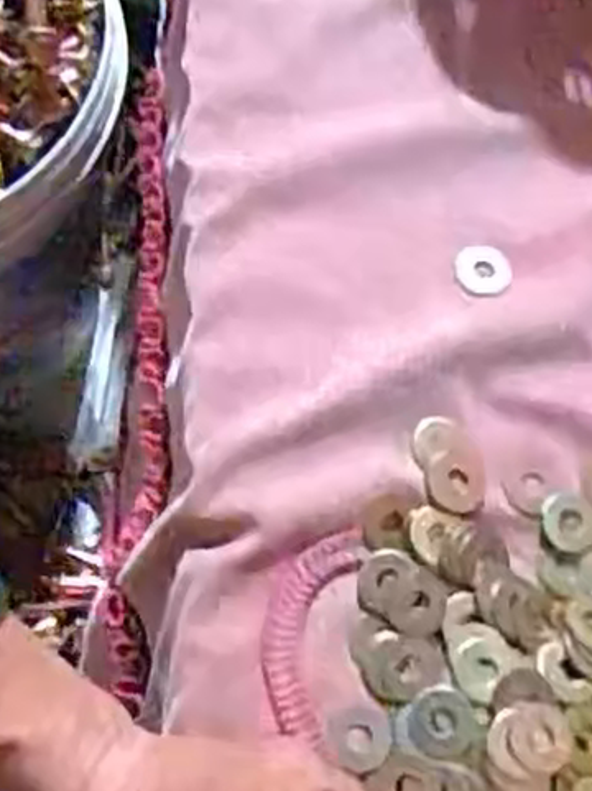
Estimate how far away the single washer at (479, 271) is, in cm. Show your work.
Opposite edges: (453, 271), (512, 271)
Real size ~ 2.7 cm
Apparent size = 512 - 453 = 59 px
Focal length ~ 1150 px
Distance = focal length * real size / apparent size = 1150 * 2.7 / 59 = 52.6 cm
